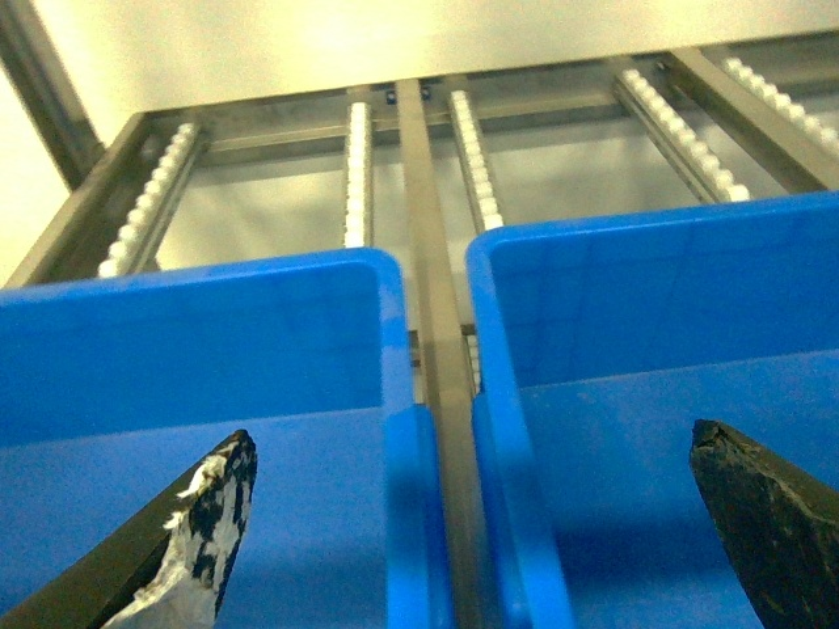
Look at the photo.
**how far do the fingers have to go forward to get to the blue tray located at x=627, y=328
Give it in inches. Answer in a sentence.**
To be level with the blue tray located at x=627, y=328, the gripper must still advance 10.5 inches.

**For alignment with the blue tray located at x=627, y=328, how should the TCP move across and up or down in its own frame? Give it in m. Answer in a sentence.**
To center the blue tray located at x=627, y=328 on the tool axis, the gripper moves 0.136 metres to the right and 0.130 metres down.

